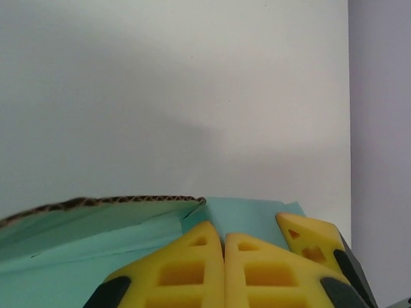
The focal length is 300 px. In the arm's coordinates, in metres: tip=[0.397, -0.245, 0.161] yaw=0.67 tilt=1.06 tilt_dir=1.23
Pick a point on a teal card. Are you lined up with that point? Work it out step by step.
Teal card: at (66, 256)
Where the gripper would land, going straight down: (23, 194)
Error right in the image: about 0.023 m
Error up in the image: about -0.043 m
Image right, in the arm's axes = (cos(yaw), sin(yaw)) = (cos(0.67), sin(0.67)) = (0.784, 0.621)
Image up, in the arm's axes = (-sin(yaw), cos(yaw)) = (-0.621, 0.784)
Move = error right * image right + error up * image up = 0.023 * (0.784, 0.621) + (-0.043) * (-0.621, 0.784) = (0.045, -0.019) m
Target = tip + move = (0.397, -0.245) + (0.045, -0.019) = (0.442, -0.264) m
Length of the move = sqrt(0.045^2 + (-0.019)^2) = 0.049 m
Lined up (within 0.02 m)? 0.049 >= 0.02, so no
